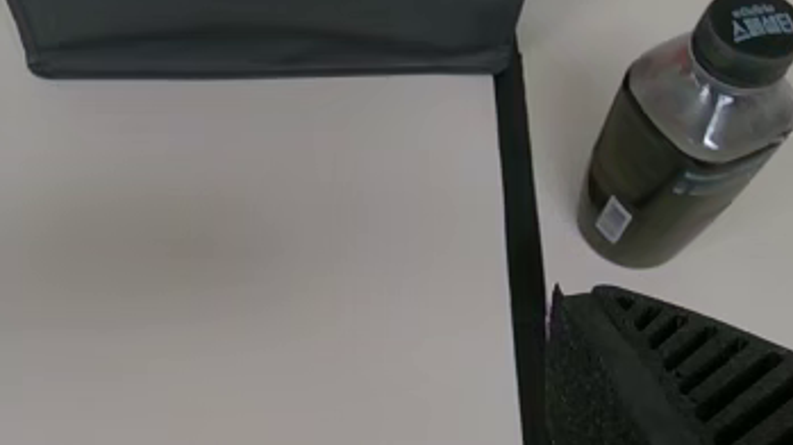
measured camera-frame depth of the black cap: 13.9 inches
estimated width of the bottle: 2.8 inches
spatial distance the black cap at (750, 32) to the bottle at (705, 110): 1.5 inches
